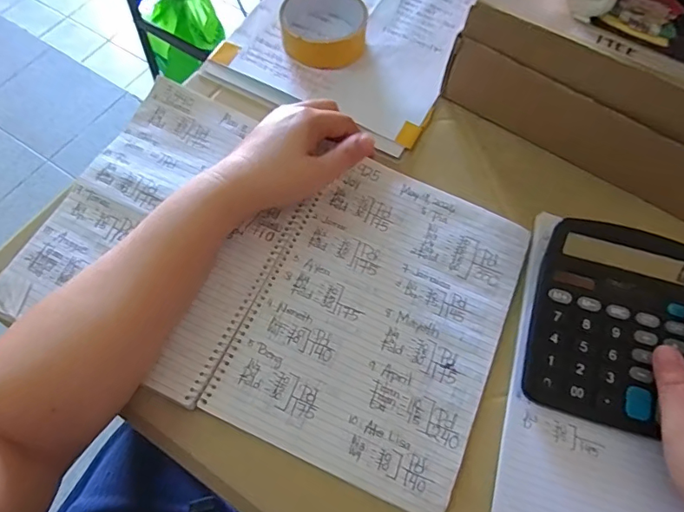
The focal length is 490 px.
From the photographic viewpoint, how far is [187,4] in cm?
115.0

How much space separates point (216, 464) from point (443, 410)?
0.541ft

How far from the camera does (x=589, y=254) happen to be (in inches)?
15.09

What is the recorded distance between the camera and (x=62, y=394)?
0.944 ft

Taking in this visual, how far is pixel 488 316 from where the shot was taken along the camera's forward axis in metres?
0.39

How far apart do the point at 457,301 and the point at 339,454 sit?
0.492 feet

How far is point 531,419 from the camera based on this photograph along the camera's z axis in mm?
356

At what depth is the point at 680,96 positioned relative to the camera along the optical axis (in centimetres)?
37.4

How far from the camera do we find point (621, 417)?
1.141 ft

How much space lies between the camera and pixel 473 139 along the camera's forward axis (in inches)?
18.42

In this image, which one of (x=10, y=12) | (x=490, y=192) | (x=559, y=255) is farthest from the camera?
(x=10, y=12)

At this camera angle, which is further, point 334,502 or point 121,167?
point 121,167

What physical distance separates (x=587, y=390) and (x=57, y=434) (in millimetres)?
356

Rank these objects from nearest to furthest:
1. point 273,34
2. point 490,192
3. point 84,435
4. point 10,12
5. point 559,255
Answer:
1. point 84,435
2. point 559,255
3. point 490,192
4. point 273,34
5. point 10,12

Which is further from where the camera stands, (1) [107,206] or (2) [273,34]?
(2) [273,34]

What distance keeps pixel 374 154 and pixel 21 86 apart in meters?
1.37

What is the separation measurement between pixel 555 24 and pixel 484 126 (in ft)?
0.34

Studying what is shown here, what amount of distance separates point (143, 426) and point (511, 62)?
0.41 metres

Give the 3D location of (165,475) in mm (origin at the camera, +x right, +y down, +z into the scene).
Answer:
(-176, 219, 468)

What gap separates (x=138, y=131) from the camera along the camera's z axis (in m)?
0.44

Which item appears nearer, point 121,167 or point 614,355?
point 614,355

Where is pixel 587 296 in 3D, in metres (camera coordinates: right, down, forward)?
(0.185, 0.031, 0.375)

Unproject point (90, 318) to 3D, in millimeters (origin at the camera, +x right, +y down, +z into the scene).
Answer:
(-163, 40, 307)
